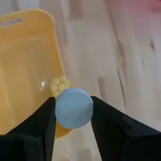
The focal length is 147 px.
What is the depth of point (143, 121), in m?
0.293
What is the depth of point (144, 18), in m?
0.304
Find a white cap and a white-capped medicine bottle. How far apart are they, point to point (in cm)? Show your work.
White cap: at (73, 117), depth ≈ 9.8 cm
White-capped medicine bottle: at (73, 107), depth ≈ 9.6 cm
Gap across the image ≈ 0.7 cm
Depth gap = 9.8 - 9.6 = 0.2 cm
Distance = √(gap across the image² + depth gap²) = √(0.7² + 0.2²) = 0.7 cm
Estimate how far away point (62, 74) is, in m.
0.255
